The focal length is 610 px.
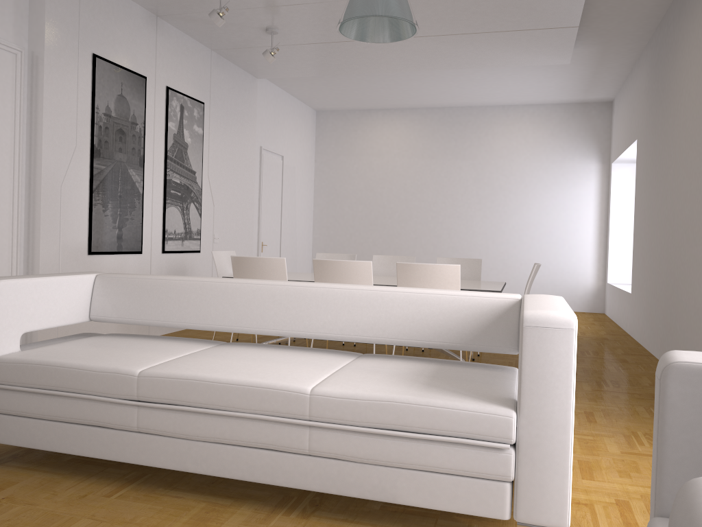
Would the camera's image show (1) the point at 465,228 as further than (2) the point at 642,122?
Yes

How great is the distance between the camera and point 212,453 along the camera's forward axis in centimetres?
241

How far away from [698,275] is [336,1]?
393 centimetres

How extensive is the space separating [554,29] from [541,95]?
143 inches

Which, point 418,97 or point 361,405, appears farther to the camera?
point 418,97

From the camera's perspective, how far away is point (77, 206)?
524cm

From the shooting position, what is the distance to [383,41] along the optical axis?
3.61 metres

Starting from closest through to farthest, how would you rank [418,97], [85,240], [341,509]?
1. [341,509]
2. [85,240]
3. [418,97]

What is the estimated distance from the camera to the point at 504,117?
414 inches

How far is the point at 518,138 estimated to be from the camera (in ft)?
34.3

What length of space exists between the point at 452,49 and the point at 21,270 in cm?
503

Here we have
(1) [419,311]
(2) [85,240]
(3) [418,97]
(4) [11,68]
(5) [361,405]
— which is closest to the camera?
(5) [361,405]

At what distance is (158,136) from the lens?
250 inches

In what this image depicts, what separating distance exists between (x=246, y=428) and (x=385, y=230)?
350 inches

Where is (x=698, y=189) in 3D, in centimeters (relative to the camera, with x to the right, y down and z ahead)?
(274, -49, 480)

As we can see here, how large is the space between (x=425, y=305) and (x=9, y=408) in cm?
190

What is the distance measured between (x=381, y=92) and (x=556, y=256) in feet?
13.2

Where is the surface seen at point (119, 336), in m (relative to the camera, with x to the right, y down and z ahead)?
(-1.25, 0.46, 3.28)

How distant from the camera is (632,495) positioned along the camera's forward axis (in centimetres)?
266

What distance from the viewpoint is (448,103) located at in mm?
10505

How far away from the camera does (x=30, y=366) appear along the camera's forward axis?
104 inches

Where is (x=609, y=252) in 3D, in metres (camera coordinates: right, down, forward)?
(4.20, 0.03, 9.86)

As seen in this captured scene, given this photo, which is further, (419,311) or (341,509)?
(419,311)
